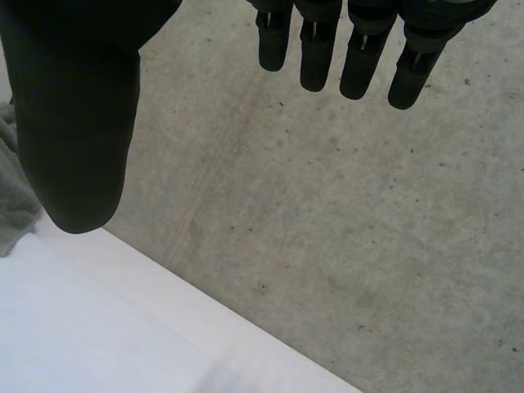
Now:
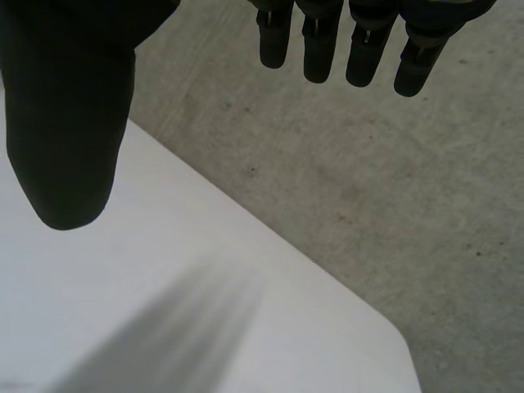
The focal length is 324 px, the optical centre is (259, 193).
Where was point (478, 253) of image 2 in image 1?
[514, 349]
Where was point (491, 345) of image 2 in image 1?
out of view
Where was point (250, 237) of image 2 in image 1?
[271, 365]
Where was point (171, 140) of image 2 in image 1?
[180, 267]
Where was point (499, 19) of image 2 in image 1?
[463, 126]
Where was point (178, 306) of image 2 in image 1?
out of view
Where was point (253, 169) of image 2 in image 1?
[263, 286]
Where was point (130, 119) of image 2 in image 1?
[138, 250]
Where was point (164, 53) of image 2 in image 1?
[168, 188]
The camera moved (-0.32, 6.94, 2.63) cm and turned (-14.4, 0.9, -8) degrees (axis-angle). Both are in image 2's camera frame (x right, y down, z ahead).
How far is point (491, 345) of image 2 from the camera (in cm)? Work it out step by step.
Same point in image 1: out of view, so can't triangulate
Depth ≈ 61.0 cm
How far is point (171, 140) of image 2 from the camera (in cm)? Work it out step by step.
Same point in image 1: (180, 267)
Lens distortion: small
Without the rotation = (180, 267) rotated by (14.4, -0.9, 8) degrees = (173, 173)
Disparity in y = 173 - 140 = 33 px
Pixels from centre = 173 - 193 = -20 px
Depth = (focal length × move down - pixels from centre × move ahead) / disparity = (324 × 6.94 - (-20) × 2.63) / 33 = (2248.56 - (-52.6)) / 33 = 2301.16 / 33 = 69.7 cm
